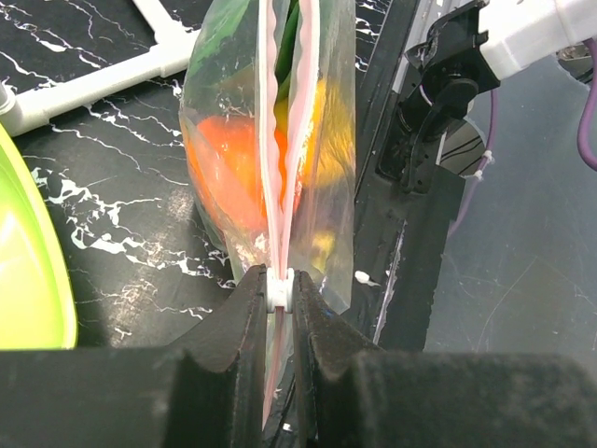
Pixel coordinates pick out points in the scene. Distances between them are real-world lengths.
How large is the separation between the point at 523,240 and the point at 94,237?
0.499 metres

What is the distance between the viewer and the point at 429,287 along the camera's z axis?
1.494ft

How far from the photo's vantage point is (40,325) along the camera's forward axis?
33.8 cm

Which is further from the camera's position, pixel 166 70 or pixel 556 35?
pixel 166 70

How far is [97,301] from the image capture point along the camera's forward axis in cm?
36.0

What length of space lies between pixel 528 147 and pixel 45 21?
2.084ft

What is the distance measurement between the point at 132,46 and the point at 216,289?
0.302 m

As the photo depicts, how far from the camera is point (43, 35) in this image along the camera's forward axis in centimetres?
43.6

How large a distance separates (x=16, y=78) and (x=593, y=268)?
72.2 centimetres

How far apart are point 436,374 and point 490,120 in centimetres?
62.1

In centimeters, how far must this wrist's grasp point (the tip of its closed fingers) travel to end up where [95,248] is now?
29.2

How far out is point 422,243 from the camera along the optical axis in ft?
1.551

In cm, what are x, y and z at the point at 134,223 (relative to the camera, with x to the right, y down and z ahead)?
(-16.2, 0.0, 39.4)

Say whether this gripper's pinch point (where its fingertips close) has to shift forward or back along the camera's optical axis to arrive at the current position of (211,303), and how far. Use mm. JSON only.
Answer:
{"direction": "forward", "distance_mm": 238}

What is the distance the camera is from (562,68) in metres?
0.658

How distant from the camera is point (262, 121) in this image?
0.470 ft

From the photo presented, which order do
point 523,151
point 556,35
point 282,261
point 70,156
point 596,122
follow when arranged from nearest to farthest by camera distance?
point 282,261 < point 556,35 < point 70,156 < point 523,151 < point 596,122

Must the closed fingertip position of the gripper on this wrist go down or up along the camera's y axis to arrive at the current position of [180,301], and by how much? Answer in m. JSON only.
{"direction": "down", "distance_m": 0.054}

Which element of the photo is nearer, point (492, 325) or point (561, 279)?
point (492, 325)

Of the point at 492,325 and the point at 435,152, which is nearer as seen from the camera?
the point at 492,325

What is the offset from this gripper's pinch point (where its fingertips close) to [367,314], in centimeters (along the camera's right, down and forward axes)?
(8.0, 7.6, 27.7)

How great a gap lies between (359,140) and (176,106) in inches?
8.71

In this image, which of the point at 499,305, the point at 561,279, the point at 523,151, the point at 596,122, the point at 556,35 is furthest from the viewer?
the point at 596,122

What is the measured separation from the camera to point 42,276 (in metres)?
0.350

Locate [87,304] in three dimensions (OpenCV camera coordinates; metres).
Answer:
(-0.192, 0.073, 0.357)

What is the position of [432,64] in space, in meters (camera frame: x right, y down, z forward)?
(0.135, -0.160, 0.410)

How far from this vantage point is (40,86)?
415mm
